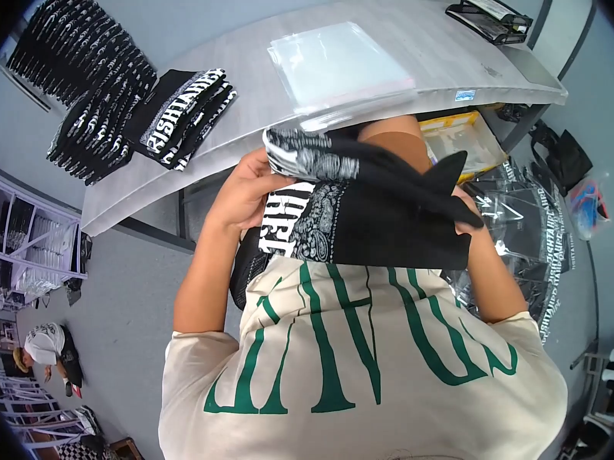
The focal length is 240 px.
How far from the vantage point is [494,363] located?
0.488 ft

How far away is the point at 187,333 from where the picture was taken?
0.329 metres

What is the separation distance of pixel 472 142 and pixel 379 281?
1.178 meters

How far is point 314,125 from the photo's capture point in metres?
0.408

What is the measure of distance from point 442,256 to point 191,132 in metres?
0.497

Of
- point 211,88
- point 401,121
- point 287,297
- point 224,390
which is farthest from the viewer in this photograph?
point 401,121

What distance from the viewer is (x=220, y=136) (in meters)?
0.460

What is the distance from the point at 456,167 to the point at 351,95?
0.278m

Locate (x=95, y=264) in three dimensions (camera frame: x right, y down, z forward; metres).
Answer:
(-1.535, 0.251, 1.181)

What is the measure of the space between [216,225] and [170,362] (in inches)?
8.73

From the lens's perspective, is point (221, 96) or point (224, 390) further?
point (221, 96)

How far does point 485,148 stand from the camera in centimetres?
95.2

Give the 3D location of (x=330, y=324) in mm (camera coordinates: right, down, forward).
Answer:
(26, 108, 252)

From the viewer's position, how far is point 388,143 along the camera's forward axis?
488 mm

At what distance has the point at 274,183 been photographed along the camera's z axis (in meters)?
0.295

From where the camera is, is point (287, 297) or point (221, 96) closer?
point (287, 297)

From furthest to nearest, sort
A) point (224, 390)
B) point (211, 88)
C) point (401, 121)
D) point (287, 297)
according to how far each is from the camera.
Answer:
point (401, 121)
point (211, 88)
point (287, 297)
point (224, 390)

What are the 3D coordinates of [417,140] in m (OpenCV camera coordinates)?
(0.254, -0.209, 0.476)

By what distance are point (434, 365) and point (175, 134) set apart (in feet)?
1.773

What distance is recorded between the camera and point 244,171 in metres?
0.290

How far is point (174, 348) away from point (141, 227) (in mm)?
1022

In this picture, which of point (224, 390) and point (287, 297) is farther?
point (287, 297)

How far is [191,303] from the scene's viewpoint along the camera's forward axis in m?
0.327
